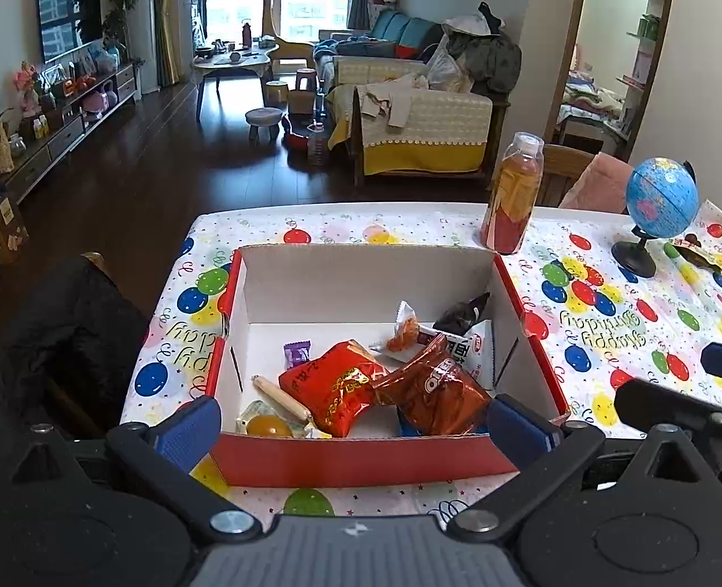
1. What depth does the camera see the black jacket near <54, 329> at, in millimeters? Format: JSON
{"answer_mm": 441}
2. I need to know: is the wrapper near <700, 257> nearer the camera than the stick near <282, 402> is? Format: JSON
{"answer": false}
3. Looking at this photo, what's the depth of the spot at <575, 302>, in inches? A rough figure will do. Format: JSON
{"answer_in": 22}
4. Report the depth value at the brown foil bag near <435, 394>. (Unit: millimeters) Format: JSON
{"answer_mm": 340}
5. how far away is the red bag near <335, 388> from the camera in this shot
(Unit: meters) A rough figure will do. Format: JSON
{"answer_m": 0.36}
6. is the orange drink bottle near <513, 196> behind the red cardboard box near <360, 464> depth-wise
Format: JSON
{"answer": true}
